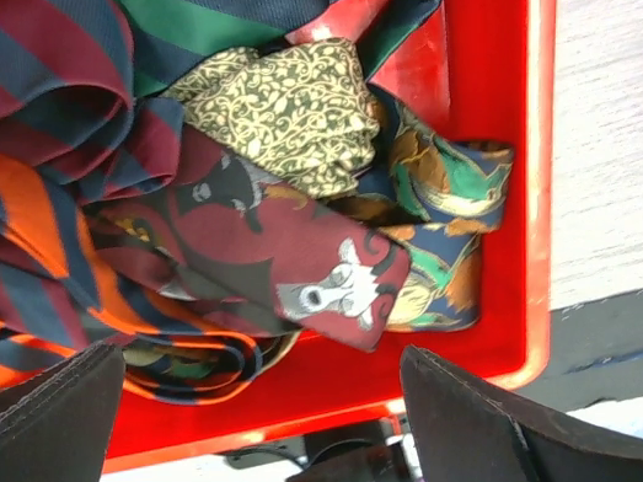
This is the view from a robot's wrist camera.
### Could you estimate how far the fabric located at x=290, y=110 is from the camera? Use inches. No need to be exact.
Approximately 8 inches.

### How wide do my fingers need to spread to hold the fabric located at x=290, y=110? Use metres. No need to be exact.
Close to 0.08 metres.

